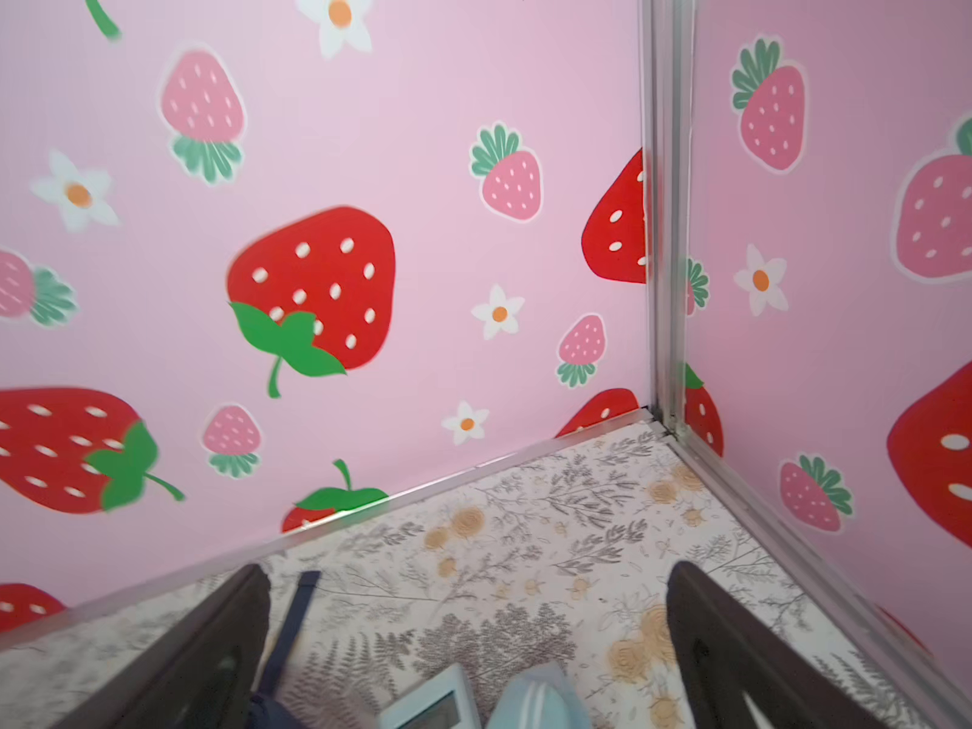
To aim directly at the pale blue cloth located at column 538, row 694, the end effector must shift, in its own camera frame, down.
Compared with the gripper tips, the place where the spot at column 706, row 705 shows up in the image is lower.
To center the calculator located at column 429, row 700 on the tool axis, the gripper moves 28 millimetres to the left and 272 millimetres down.
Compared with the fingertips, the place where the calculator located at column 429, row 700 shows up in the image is lower.
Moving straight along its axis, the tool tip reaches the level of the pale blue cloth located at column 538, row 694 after 84 millimetres.
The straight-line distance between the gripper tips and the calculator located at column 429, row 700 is 293 millimetres.
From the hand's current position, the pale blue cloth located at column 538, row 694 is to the right.
